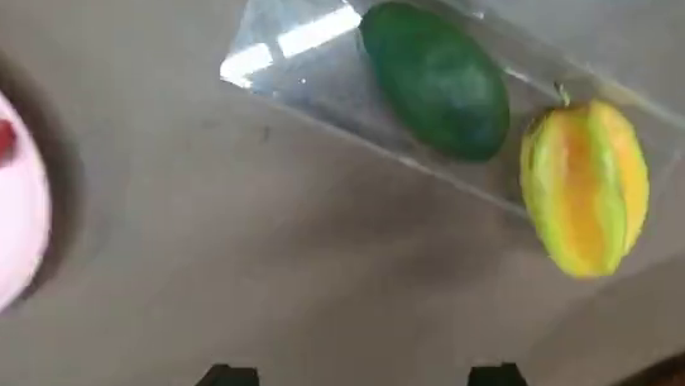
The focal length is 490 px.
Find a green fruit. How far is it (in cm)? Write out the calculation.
Pixel: (442, 87)
Edge pixels: (371, 8), (499, 147)
Size in pixels = √((499 - 371)² + (147 - 8)²) = 189 px
Actual size ≈ 9.6 cm
Depth = focal length · actual size / size in pixels = 490 · 9.6 / 189 = 24.9 cm
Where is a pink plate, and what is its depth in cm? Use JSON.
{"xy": [19, 184], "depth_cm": 29.3}
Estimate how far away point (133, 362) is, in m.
0.348
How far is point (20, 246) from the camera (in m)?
0.302
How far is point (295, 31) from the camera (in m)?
0.297
